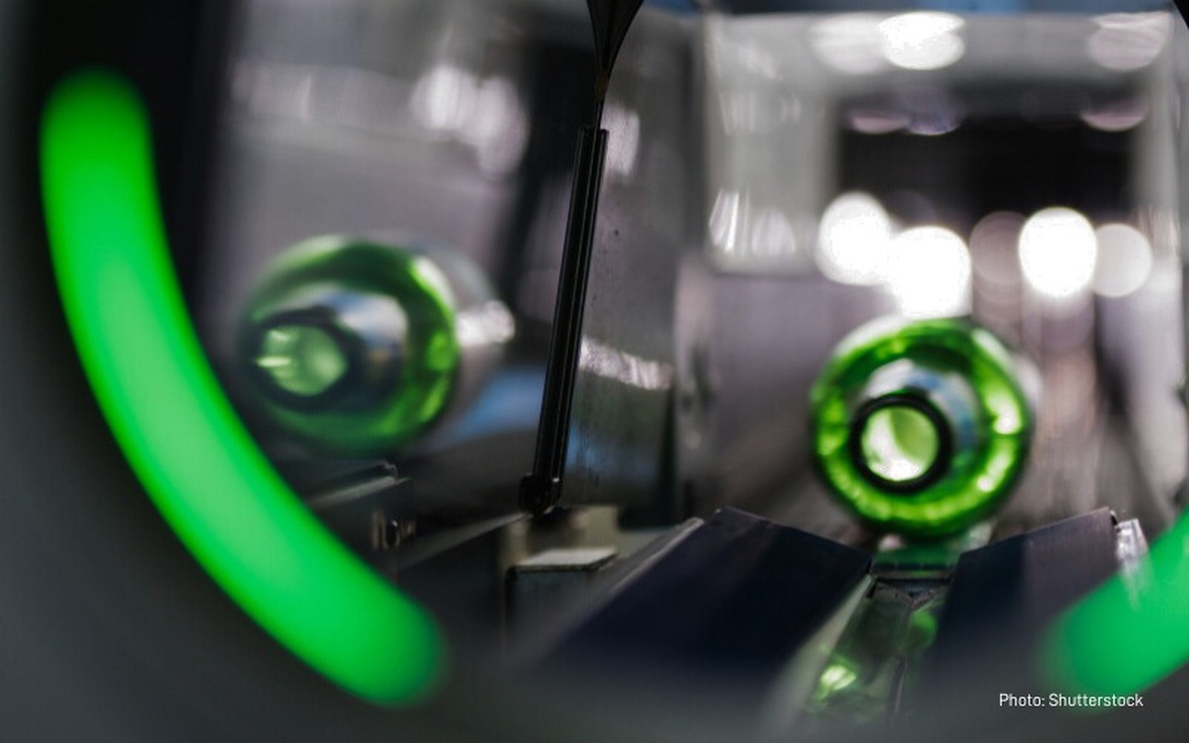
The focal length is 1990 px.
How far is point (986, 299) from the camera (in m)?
0.64
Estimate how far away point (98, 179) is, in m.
0.32
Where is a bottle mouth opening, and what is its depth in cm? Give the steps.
Position in the image: (901, 443)
Edge pixels: (855, 415), (945, 470)
Apparent span = √((945 - 855)² + (470 - 415)²) = 105 px
Actual span ≈ 2.6 cm
Distance = focal length × actual span / apparent span = 1990 × 2.6 / 105 = 49.3 cm
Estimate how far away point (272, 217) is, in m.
0.39
